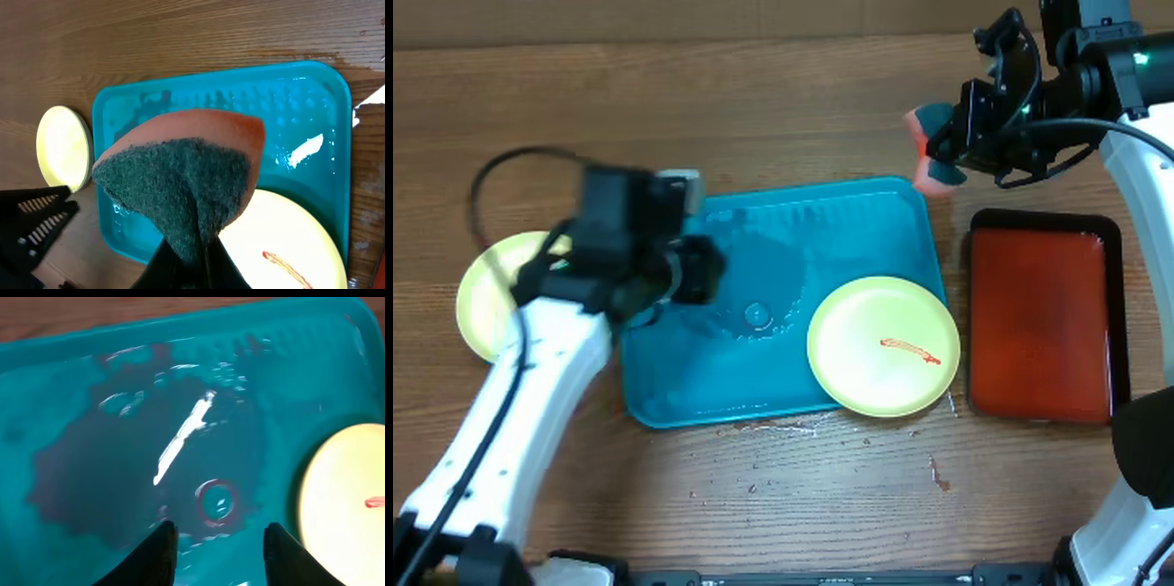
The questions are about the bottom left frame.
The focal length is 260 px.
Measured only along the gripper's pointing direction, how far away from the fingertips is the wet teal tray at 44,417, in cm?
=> Estimated 12.1cm.
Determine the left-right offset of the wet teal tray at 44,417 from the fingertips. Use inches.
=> My estimate is 5.5in left.
